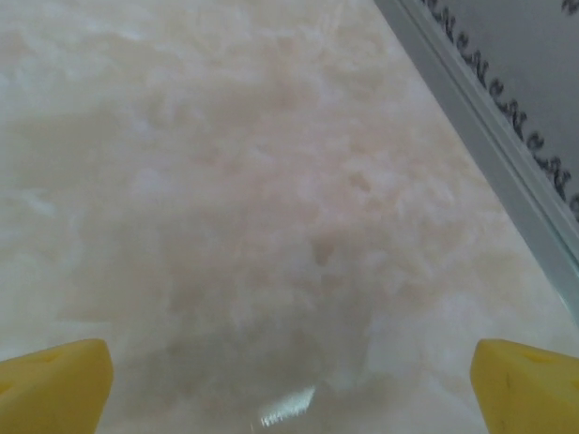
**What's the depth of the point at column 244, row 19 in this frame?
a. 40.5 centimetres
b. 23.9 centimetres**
b

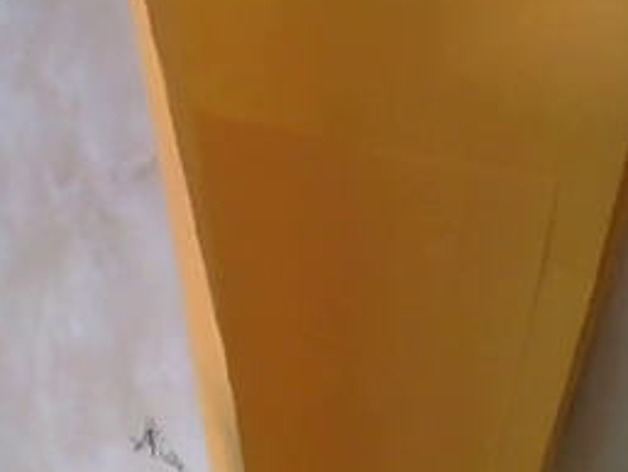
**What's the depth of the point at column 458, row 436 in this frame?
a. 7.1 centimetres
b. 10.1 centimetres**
b

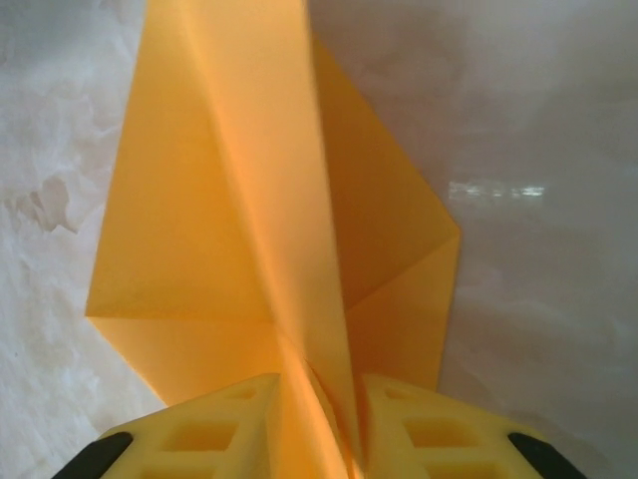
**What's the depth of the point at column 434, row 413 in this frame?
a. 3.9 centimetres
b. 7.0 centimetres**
b

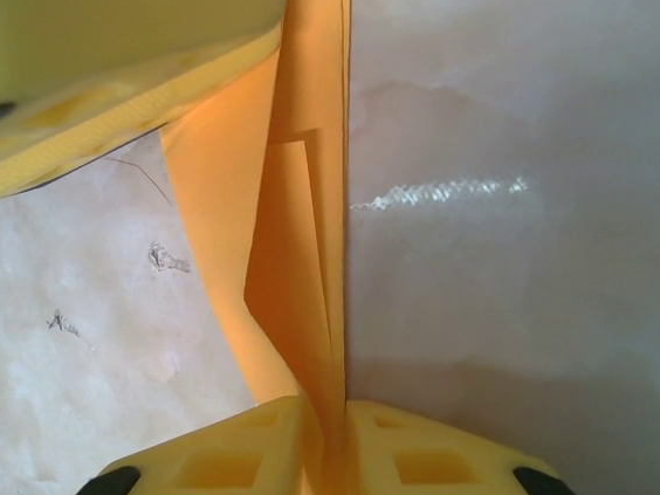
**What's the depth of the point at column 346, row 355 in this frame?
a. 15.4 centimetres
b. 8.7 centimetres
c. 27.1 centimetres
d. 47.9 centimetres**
b

